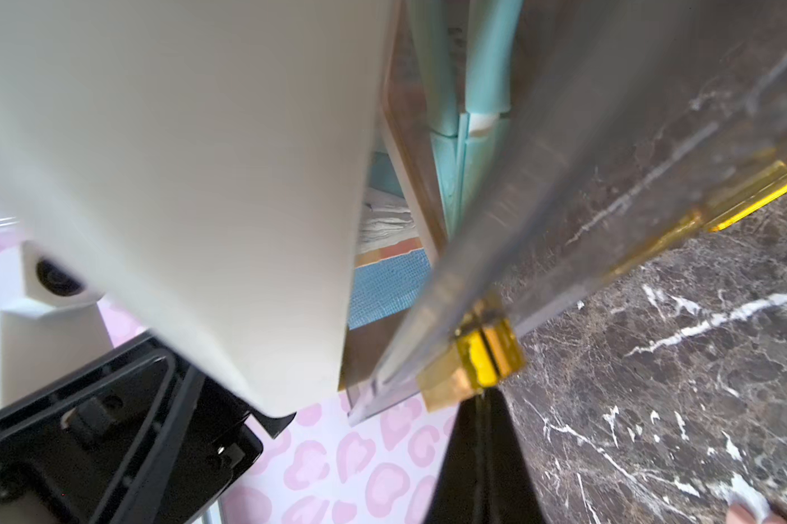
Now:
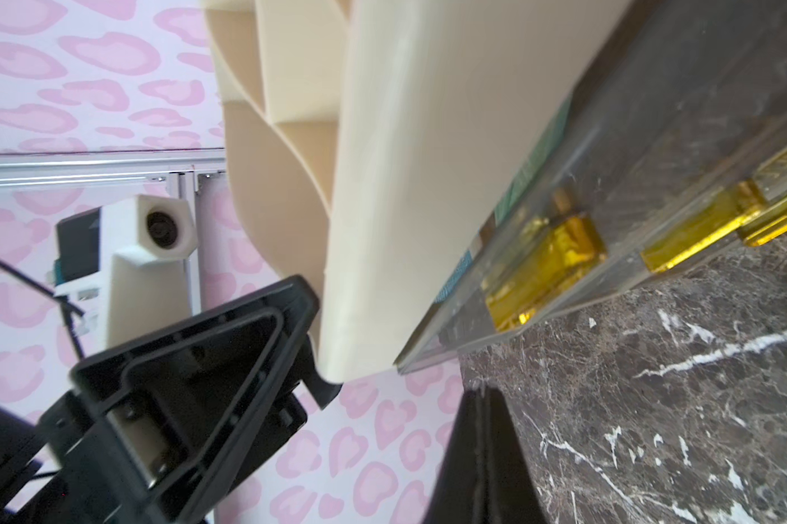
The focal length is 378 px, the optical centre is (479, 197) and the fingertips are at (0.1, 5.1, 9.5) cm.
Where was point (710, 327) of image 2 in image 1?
[695, 298]
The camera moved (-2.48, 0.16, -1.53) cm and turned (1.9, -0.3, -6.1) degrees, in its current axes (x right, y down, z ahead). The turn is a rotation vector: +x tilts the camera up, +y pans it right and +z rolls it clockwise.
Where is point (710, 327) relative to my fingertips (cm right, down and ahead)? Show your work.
Same point in image 1: (695, 298)
Lens distortion: small
Without the rotation = (695, 298) rotated by (-1.9, 0.3, 6.1) degrees = (687, 335)
Shift in x = 687 - 710 = -23 px
Pixels from centre = 687 - 479 = 208 px
Depth = (focal length * move right - pixels from centre * move ahead) / shift = (378 * (-2.48) - 208 * (-1.53)) / (-23) = (-937.44 - (-318.24)) / (-23) = -619.2 / (-23) = 26.9 cm
Right of the camera ≈ 16.5 cm
Down from the camera ≈ 8.6 cm
Offset = (right, down, depth) - fingertips = (16.5, 8.6, 26.9) - (0.1, 5.1, 9.5) = (16.4, 3.5, 17.4) cm
Between the fingers? no
